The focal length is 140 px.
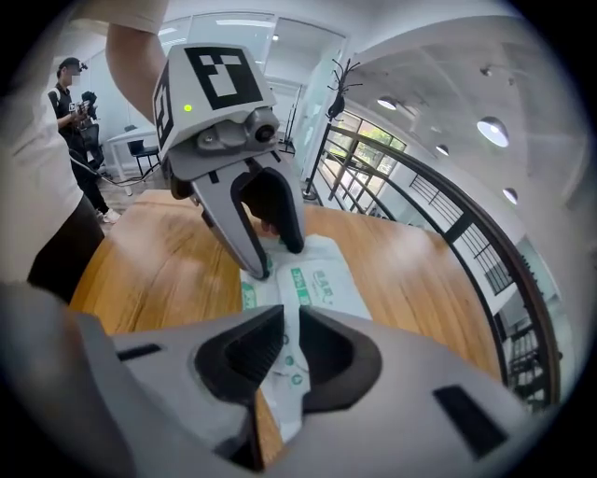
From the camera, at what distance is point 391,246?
0.278 meters

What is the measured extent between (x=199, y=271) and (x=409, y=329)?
1.028ft

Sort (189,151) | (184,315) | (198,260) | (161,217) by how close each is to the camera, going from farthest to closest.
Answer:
(161,217) → (198,260) → (184,315) → (189,151)

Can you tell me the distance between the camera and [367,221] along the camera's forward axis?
1.058 ft

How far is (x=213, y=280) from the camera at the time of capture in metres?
0.155

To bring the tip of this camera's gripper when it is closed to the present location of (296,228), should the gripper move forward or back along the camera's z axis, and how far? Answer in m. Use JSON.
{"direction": "forward", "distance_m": 0.043}

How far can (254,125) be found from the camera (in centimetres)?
9.0

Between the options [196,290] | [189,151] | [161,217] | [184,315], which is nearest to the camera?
[189,151]

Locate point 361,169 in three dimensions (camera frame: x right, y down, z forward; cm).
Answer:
(275.8, -269.3, 493.2)

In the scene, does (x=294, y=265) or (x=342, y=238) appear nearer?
(x=294, y=265)

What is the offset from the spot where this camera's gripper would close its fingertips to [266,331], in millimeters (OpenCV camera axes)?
(-10, 9, -25)

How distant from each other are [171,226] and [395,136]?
21.413 feet

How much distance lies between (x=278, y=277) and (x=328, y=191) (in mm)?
2041

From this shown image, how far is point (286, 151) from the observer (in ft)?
10.684

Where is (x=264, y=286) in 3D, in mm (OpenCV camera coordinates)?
(-25, 45, 125)

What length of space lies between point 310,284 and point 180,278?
0.155 m

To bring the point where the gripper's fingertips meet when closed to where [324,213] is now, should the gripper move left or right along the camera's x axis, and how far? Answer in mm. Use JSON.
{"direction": "right", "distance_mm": 78}

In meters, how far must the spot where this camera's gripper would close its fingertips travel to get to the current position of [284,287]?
0.021

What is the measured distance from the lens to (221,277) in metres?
0.159

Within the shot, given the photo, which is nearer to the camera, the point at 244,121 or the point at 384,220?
the point at 244,121

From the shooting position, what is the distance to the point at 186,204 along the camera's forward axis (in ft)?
0.742

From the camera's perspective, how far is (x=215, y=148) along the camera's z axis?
0.084 m

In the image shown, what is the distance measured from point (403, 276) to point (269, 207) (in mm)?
274

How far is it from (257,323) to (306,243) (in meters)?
0.114

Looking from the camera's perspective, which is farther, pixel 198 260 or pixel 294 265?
pixel 198 260

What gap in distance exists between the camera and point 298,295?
0.123 metres

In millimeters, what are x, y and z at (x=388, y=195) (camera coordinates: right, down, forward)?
(4114, -1779, 5179)
